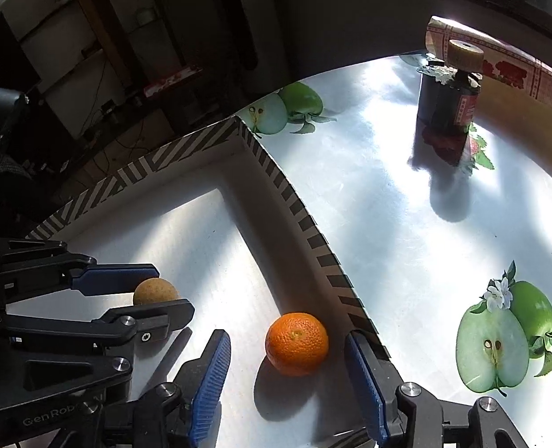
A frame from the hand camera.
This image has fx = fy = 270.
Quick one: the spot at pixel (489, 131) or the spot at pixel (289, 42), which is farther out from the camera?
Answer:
the spot at pixel (289, 42)
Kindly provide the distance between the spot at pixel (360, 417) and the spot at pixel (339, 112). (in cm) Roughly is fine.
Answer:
about 25 cm
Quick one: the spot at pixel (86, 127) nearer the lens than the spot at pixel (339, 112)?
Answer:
nope
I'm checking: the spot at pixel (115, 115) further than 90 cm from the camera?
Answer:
yep
